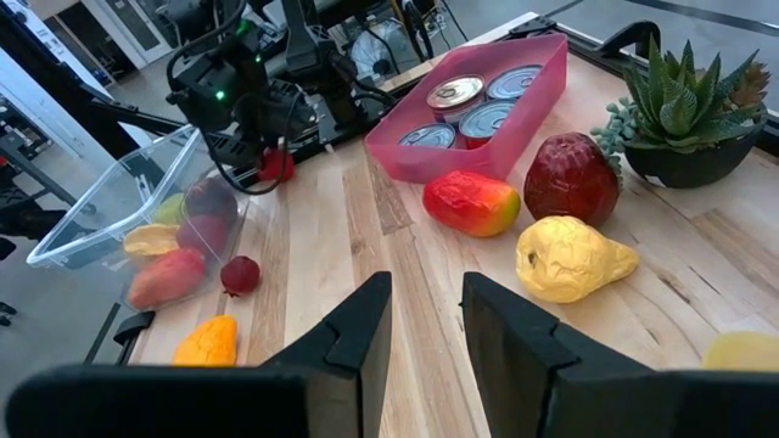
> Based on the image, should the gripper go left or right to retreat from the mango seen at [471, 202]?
left
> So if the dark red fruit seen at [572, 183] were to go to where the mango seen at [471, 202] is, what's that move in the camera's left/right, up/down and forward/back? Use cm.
left by 7.2, down by 1.4, forward by 5.6
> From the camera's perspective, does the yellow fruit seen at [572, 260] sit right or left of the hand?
right
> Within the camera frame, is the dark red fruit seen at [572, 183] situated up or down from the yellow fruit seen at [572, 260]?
up
